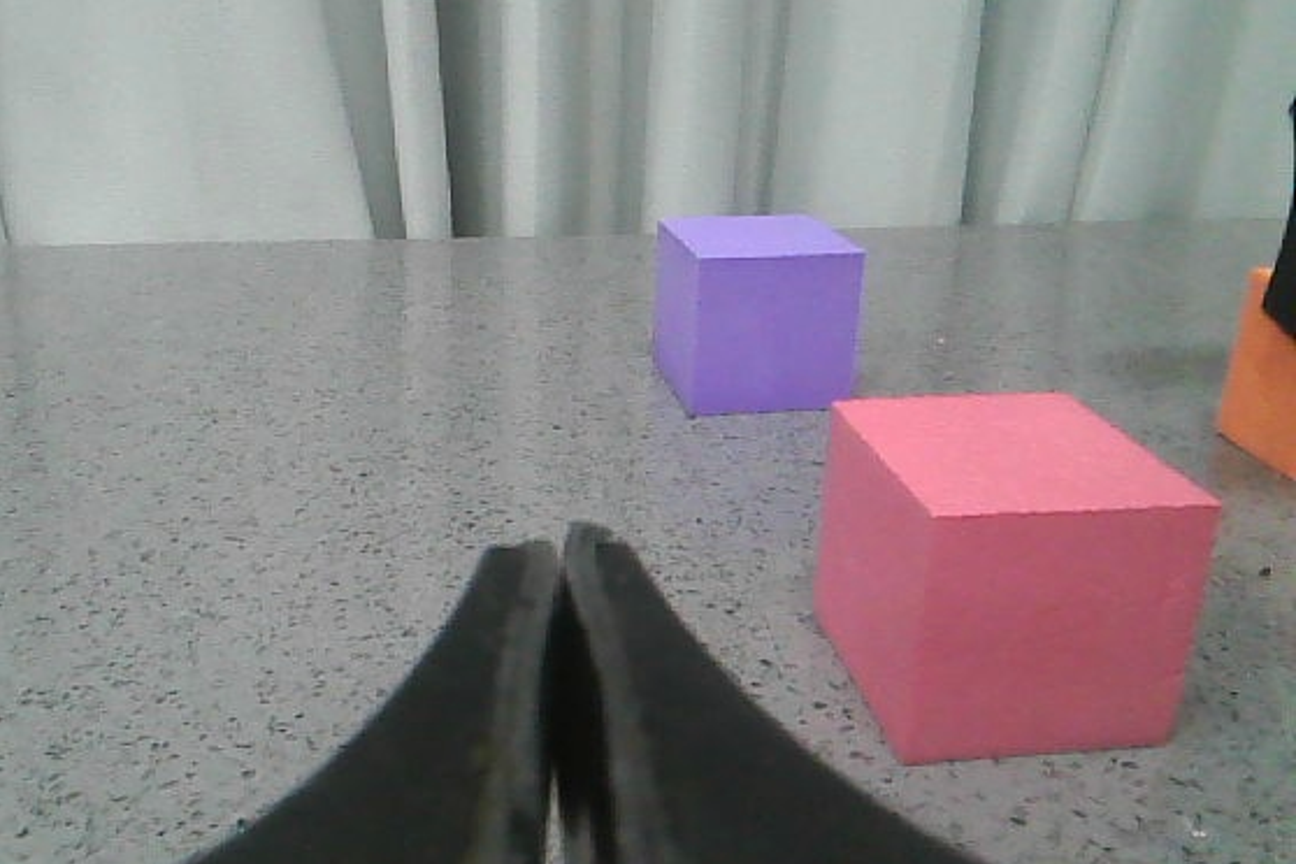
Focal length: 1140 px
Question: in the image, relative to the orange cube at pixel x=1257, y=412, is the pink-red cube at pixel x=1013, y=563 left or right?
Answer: Left

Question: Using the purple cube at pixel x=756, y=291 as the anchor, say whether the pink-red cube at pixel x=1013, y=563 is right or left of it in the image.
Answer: Right

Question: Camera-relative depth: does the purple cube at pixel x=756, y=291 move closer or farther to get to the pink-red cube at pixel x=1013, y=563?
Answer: Closer

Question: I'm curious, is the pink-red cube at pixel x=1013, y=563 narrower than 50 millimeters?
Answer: No

